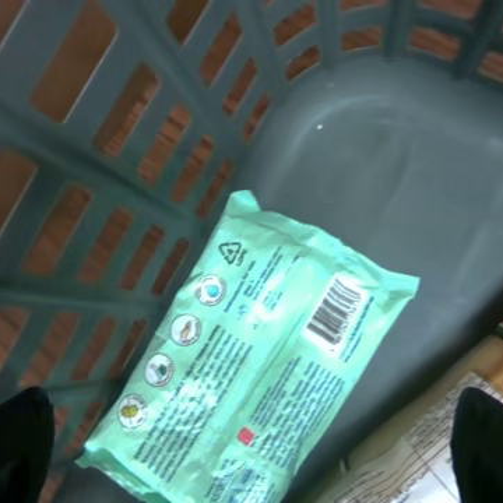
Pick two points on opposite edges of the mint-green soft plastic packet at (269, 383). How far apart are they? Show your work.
Actual size ≈ 7.6 cm
Edge pixels: (163, 321), (331, 420)
Size in pixels = √((331 - 163)² + (420 - 321)²) = 195 px
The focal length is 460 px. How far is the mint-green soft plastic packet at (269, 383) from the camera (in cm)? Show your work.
Distance = focal length × actual size / size in pixels = 460 × 7.6 / 195 = 17.9 cm
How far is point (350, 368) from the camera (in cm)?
17.3
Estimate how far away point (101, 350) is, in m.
0.166
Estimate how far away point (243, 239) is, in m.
0.186
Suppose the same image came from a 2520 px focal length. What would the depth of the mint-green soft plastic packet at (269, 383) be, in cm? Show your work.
Distance = focal length × actual size / size in pixels = 2520 × 7.6 / 195 = 98.2 cm
